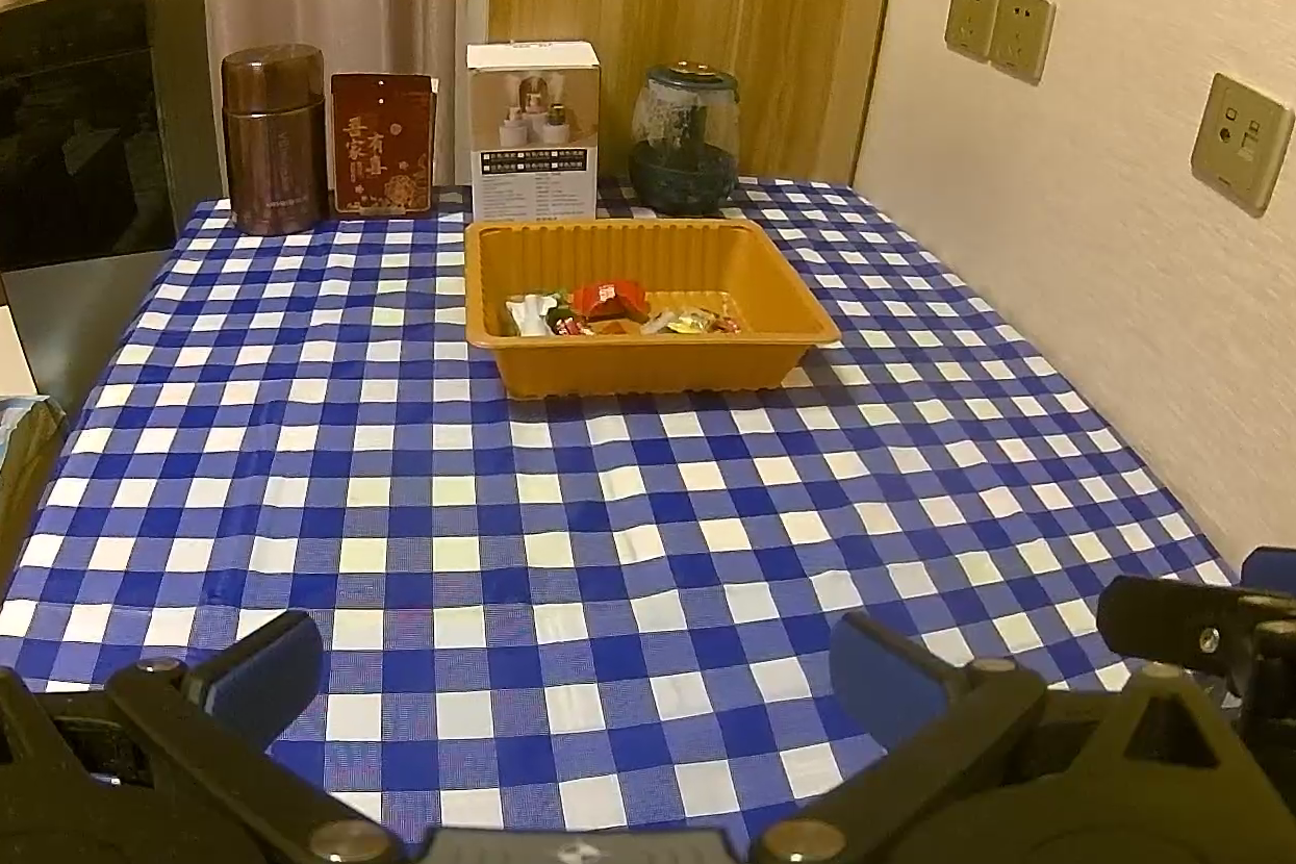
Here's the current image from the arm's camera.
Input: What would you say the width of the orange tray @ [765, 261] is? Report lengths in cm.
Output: About 27.3 cm across.
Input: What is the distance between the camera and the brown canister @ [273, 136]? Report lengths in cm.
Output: Looks like 71.5 cm.
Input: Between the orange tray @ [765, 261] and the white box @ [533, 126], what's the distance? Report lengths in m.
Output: My estimate is 0.278 m.
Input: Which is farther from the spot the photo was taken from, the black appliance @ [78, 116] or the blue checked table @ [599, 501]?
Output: My answer is the black appliance.
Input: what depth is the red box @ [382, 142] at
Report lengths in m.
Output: Maybe 0.762 m.
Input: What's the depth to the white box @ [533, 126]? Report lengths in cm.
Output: 75.0 cm, roughly.
